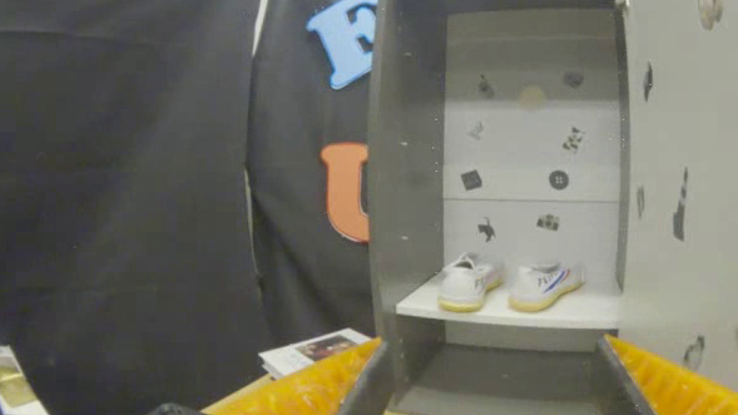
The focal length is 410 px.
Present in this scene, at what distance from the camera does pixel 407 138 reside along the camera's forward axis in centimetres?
65.9

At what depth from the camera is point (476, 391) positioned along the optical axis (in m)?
0.61

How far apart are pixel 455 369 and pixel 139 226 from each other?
2.807ft

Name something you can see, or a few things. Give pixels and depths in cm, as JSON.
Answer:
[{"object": "white shelf", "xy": [578, 310], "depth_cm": 51.9}, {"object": "tall grey cabinet", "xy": [409, 157], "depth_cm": 66.7}, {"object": "printed paper", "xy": [315, 350], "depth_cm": 84.8}]

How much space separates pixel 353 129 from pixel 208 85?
0.47m

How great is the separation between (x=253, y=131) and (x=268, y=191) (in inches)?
8.49

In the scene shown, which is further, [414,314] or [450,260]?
[450,260]

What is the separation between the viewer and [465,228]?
2.639 feet

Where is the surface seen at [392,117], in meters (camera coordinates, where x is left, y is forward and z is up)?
(-0.032, 0.612, 0.156)

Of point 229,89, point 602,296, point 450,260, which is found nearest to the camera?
point 602,296

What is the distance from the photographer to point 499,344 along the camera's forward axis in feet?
2.50

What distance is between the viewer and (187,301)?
105.5cm

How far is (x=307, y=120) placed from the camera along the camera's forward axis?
114.5 cm

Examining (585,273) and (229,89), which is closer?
(585,273)

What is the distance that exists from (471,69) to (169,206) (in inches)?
33.67

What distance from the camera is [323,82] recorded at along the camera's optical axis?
114.3 centimetres

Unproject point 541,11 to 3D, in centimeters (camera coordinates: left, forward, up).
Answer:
(-32.9, 70.4, 47.0)

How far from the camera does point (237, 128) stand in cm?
117.7
